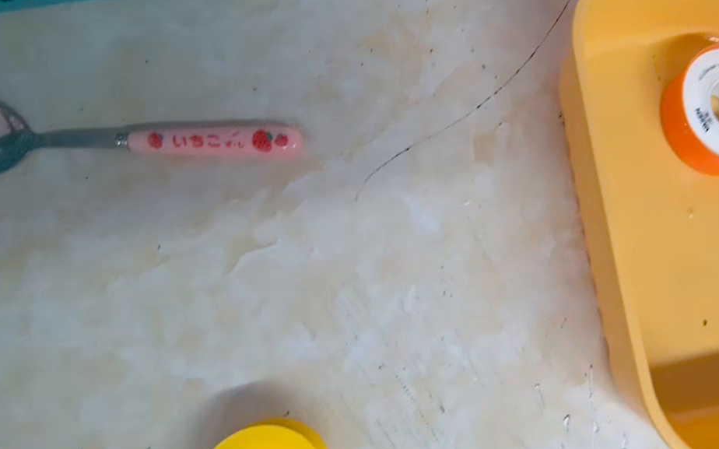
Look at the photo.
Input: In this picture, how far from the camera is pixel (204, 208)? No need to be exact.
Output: 293mm
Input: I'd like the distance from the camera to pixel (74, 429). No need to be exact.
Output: 279mm
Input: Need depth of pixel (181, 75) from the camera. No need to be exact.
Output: 307mm
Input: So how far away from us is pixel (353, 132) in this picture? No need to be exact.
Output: 296mm
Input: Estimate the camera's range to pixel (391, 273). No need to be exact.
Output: 281mm
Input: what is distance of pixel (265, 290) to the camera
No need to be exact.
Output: 284mm
